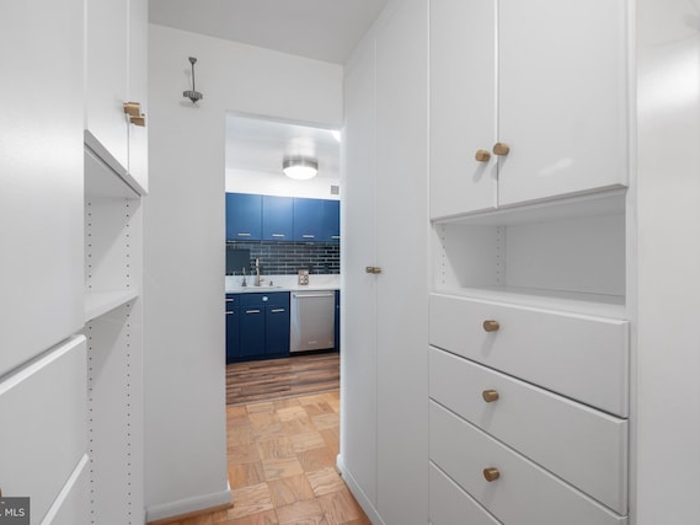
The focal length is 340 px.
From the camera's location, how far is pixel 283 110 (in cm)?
194

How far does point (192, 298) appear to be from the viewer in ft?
5.87

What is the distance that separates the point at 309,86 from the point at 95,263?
1.50 m

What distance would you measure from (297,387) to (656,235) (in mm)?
3339

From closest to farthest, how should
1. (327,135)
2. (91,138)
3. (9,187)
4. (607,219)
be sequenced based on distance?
(9,187), (91,138), (607,219), (327,135)

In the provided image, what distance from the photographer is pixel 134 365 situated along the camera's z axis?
1180mm

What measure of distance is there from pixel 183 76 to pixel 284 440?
96.3 inches

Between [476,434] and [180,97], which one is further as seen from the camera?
[180,97]

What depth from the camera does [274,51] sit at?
192 centimetres

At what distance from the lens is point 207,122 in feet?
5.86

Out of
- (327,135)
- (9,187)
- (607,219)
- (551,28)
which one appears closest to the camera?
(9,187)

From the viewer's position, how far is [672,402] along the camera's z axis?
733mm

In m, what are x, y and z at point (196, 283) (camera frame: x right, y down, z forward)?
(-0.84, 0.11, 1.80)

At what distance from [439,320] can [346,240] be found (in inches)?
37.5

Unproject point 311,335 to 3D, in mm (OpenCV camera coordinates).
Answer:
(-535, 1001, 4620)

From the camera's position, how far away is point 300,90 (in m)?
1.98

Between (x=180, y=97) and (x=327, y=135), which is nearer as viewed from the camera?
(x=180, y=97)

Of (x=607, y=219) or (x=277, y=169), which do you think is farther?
(x=277, y=169)

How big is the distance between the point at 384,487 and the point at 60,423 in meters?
1.51

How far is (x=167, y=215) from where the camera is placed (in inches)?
68.4

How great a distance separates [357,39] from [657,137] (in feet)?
5.24

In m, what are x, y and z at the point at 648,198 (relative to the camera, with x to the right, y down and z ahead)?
(0.60, -0.13, 0.70)

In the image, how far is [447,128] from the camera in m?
1.17
